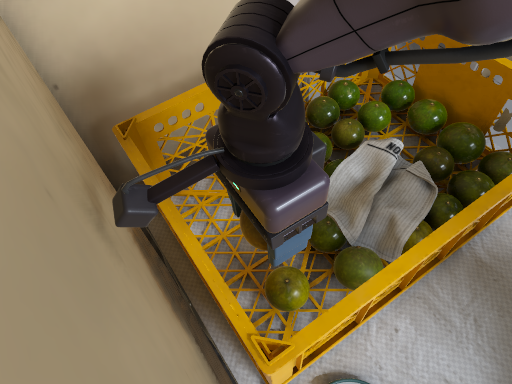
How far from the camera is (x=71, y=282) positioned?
11.9cm

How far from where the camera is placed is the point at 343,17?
15.5 centimetres

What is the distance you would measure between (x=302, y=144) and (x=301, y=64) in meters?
0.080

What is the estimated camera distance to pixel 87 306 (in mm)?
121

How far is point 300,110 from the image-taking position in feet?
0.748

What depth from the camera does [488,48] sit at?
0.484 feet

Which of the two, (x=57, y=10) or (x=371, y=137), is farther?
(x=371, y=137)

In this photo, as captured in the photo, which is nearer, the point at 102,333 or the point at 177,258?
the point at 102,333

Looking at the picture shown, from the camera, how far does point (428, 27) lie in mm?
147

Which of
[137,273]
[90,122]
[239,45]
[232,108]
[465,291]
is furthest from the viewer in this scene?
[90,122]

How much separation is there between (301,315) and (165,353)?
0.292 metres

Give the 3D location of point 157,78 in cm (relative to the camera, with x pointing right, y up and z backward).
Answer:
(-17.2, 19.8, -64.8)

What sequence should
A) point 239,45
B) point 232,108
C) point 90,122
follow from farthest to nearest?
point 90,122, point 232,108, point 239,45

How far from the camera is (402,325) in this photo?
46.3 centimetres

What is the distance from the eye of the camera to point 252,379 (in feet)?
1.441

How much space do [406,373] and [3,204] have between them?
46.1 centimetres

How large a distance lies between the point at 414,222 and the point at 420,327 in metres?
0.130

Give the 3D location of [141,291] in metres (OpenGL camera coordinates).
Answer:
(-0.083, -0.072, -0.268)

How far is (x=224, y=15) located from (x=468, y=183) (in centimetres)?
47.1

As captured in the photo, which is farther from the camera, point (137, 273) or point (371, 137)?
point (371, 137)

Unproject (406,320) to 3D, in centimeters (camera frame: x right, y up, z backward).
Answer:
(18.9, -16.1, -46.6)

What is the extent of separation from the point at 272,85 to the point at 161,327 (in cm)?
18.4

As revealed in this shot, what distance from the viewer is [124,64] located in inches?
23.45
